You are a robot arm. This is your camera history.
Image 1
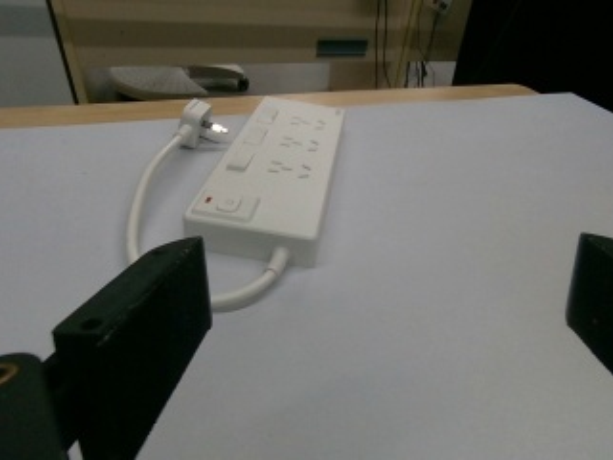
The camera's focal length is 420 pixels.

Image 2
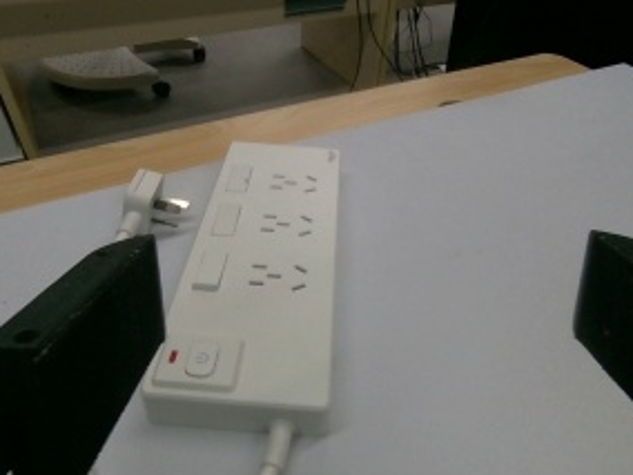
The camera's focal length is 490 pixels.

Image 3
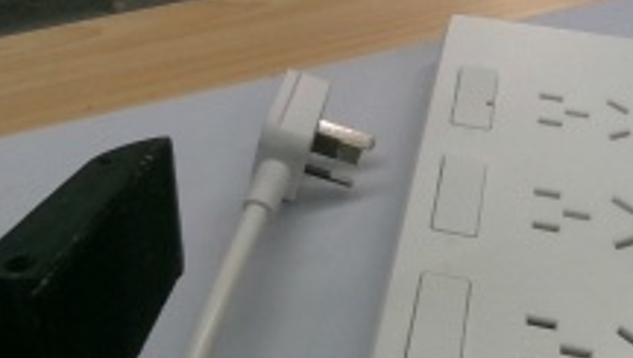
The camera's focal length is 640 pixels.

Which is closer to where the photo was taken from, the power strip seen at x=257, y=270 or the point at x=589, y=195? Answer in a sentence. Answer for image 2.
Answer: Pretty sure it's the power strip seen at x=257, y=270.
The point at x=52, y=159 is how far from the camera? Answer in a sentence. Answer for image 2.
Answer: I'd say 42.2 cm.
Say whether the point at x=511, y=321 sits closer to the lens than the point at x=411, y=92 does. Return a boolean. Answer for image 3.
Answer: true
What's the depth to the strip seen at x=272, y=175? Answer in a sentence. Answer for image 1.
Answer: I'd say 31.5 cm.
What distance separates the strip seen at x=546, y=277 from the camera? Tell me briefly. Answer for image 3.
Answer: 17.6 cm or so.
